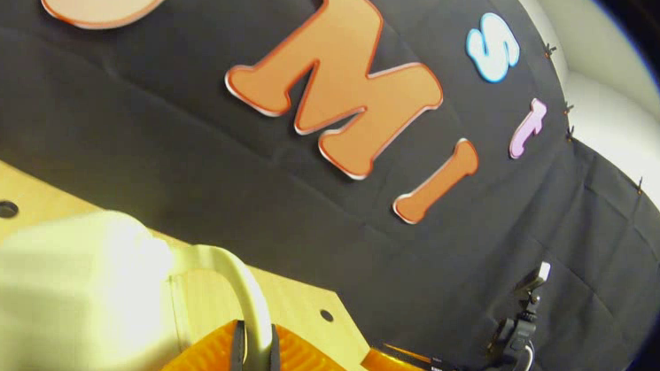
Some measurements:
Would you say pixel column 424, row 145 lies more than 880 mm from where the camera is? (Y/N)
N
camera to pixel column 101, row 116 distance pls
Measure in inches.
13.9 in.
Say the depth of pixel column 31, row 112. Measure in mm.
About 272 mm.
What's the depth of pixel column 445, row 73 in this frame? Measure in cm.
About 52.7 cm from the camera.
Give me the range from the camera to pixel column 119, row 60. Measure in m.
I'd say 0.319 m.
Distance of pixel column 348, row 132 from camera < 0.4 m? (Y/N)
N
